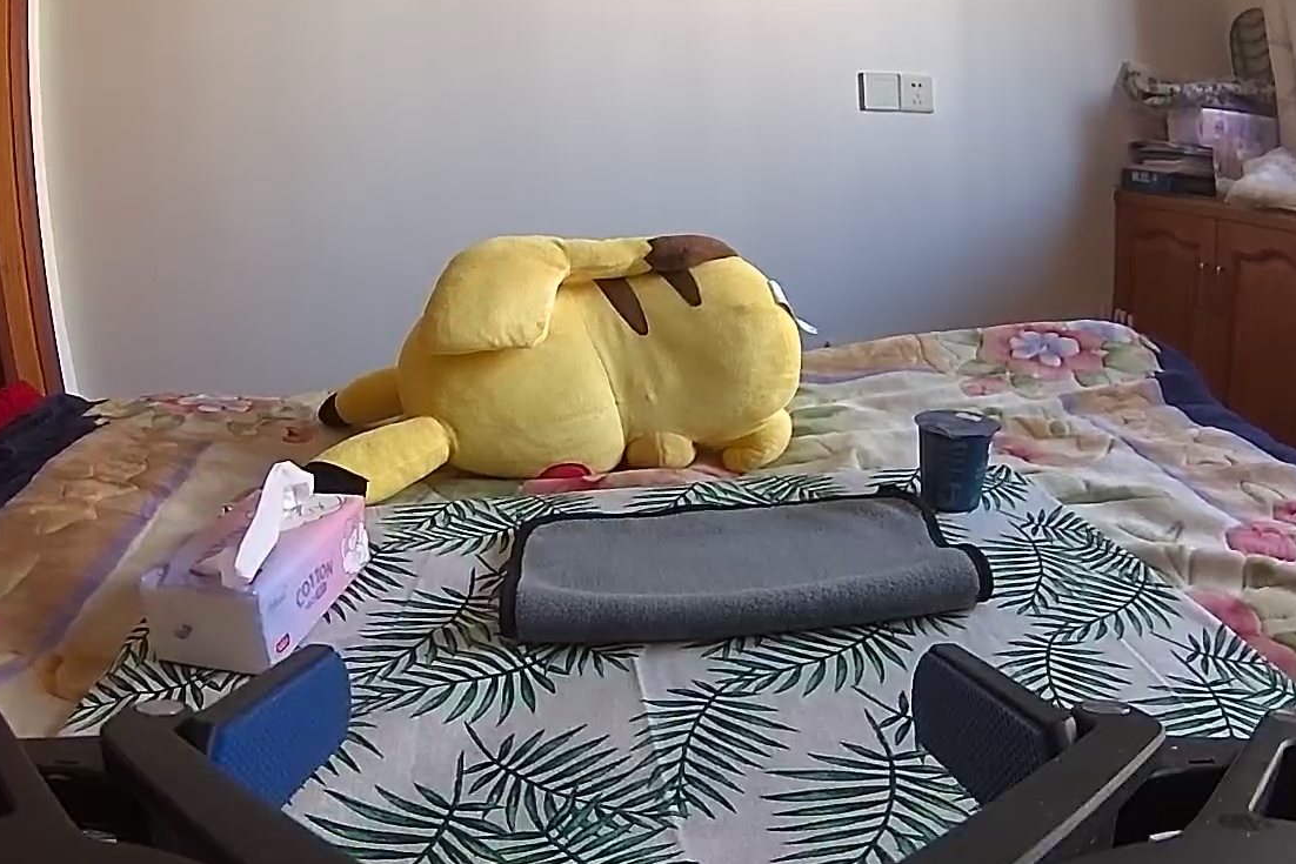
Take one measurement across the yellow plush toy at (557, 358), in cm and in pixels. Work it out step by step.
Physical size ≈ 21.3 cm
Edge pixels: (548, 238), (566, 462)
Size in the image = √((566 - 548)² + (462 - 238)²) = 225 px
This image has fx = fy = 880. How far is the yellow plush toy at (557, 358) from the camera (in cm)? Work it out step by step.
Depth = focal length · physical size / size in the image = 880 · 21.3 / 225 = 83.3 cm
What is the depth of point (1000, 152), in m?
1.775
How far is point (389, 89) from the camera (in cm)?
163.4
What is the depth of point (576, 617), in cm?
48.4
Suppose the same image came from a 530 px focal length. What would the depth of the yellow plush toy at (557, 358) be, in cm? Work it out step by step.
Depth = focal length · physical size / size in the image = 530 · 21.3 / 225 = 50.2 cm
